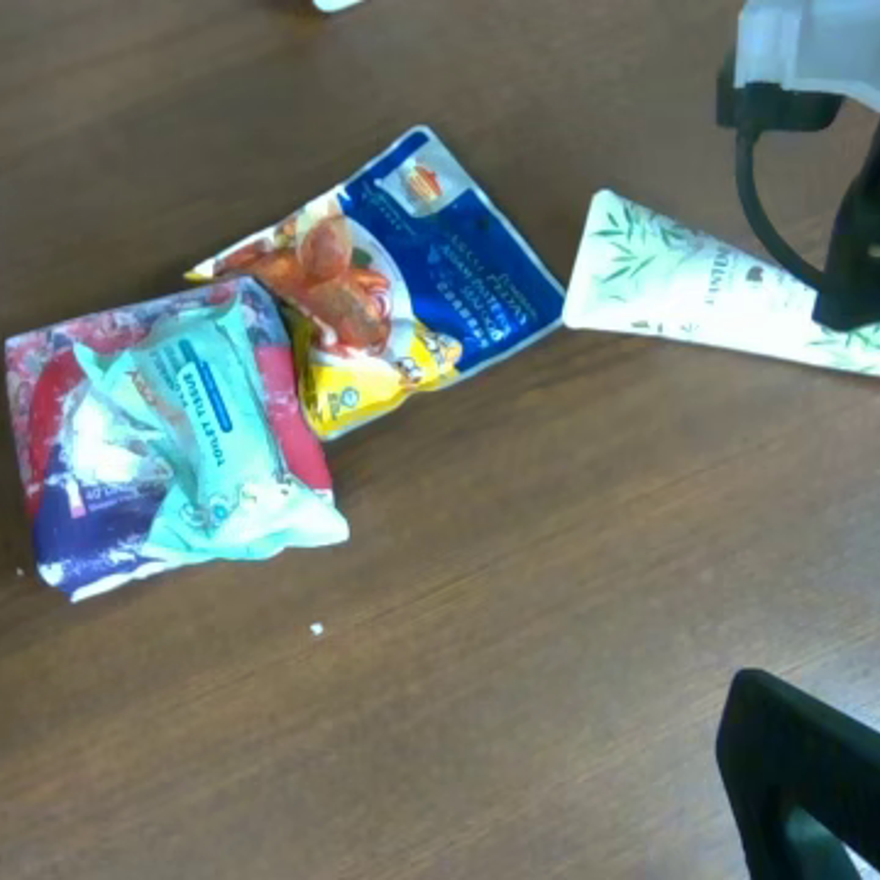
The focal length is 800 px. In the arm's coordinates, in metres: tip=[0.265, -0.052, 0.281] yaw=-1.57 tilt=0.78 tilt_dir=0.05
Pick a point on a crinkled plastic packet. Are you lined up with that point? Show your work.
Crinkled plastic packet: at (407, 272)
Where the gripper would land if it went straight down: (357, 712)
Error right in the picture ≈ 0.025 m
Error up in the picture ≈ 0.221 m
Picture right, in the arm's axes = (cos(yaw), sin(yaw)) = (cos(-1.57), sin(-1.57)) = (0.001, -1.000)
Picture up, in the arm's axes = (-sin(yaw), cos(yaw)) = (1.000, 0.001)
Move = error right * picture right + error up * picture up = 0.025 * (0.001, -1.000) + 0.221 * (1.000, 0.001) = (0.221, -0.025) m
Target = tip + move = (0.265, -0.052) + (0.221, -0.025) = (0.486, -0.077) m
Distance to move = sqrt(0.221^2 + (-0.025)^2) = 0.222 m
Lined up (within 0.02 m)? 0.222 >= 0.02, so no
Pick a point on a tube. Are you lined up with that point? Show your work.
Tube: at (666, 284)
Where the gripper would land if it went straight down: (357, 712)
Error right in the picture ≈ 0.154 m
Error up in the picture ≈ 0.204 m
Picture right, in the arm's axes = (cos(yaw), sin(yaw)) = (cos(-1.57), sin(-1.57)) = (0.001, -1.000)
Picture up, in the arm's axes = (-sin(yaw), cos(yaw)) = (1.000, 0.001)
Move = error right * picture right + error up * picture up = 0.154 * (0.001, -1.000) + 0.204 * (1.000, 0.001) = (0.204, -0.154) m
Target = tip + move = (0.265, -0.052) + (0.204, -0.154) = (0.469, -0.206) m
Distance to move = sqrt(0.204^2 + (-0.154)^2) = 0.256 m
Lined up (within 0.02 m)? 0.256 >= 0.02, so no
